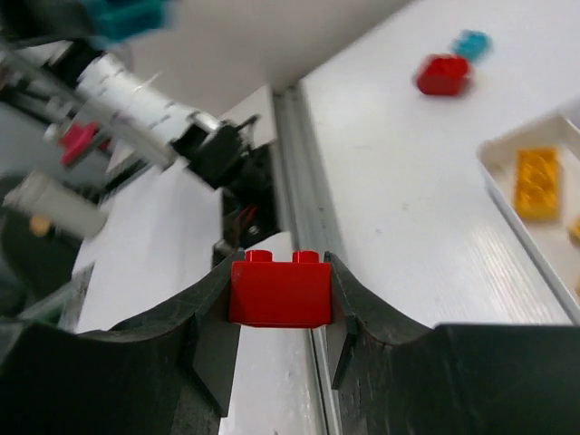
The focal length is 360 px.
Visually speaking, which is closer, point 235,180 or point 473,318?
point 473,318

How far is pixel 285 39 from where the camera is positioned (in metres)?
0.69

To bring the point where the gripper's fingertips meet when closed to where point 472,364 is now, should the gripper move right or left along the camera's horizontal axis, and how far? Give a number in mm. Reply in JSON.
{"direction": "right", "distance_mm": 22}

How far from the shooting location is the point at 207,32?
2.174 ft

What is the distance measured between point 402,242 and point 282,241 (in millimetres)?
161

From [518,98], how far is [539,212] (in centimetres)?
15.9

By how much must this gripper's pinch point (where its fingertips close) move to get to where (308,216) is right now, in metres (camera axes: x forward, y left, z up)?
(0.341, -0.020, 0.018)

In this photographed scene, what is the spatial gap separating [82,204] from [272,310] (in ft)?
2.91

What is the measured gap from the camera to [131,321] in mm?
78

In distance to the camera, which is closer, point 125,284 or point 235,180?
point 235,180

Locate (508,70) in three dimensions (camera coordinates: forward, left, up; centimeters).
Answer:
(41.5, -24.9, 17.1)

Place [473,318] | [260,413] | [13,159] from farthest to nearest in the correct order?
[13,159] > [260,413] > [473,318]

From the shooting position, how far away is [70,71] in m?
0.50

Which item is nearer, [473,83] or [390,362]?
[390,362]

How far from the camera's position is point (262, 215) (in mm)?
529

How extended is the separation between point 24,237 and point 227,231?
1.58 metres

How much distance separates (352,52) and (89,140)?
1.09 meters

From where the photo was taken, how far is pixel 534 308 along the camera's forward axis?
280mm

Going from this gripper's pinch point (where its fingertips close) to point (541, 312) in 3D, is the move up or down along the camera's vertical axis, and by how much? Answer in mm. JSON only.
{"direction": "down", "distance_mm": 57}

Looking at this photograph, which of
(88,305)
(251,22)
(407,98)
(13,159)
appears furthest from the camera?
(13,159)

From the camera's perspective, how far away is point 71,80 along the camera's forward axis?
0.50 meters

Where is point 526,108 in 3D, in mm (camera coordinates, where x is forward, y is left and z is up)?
(376, -244, 114)

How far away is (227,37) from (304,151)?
11.60 inches

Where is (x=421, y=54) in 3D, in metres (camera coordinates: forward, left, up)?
(0.521, -0.183, 0.236)

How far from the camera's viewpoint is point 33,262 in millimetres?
1622

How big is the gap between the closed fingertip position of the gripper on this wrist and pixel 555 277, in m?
0.24

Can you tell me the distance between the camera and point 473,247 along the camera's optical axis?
332 mm
